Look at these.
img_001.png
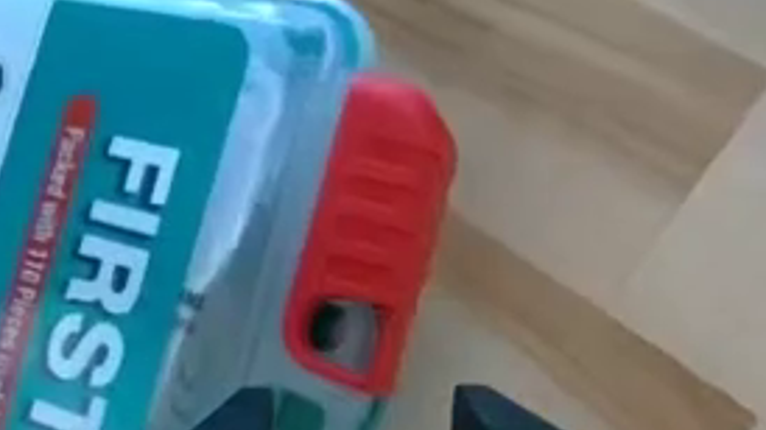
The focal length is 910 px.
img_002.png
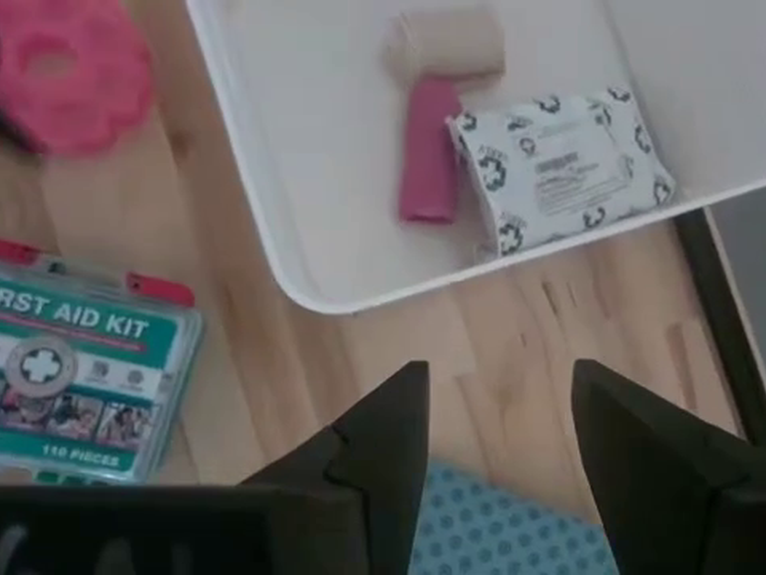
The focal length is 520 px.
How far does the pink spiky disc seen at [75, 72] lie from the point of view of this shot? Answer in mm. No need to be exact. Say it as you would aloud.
Three hundred seventy millimetres.

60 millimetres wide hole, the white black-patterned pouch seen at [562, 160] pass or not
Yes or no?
No.

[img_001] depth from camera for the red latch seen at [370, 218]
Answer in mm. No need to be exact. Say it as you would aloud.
One hundred eleven millimetres.

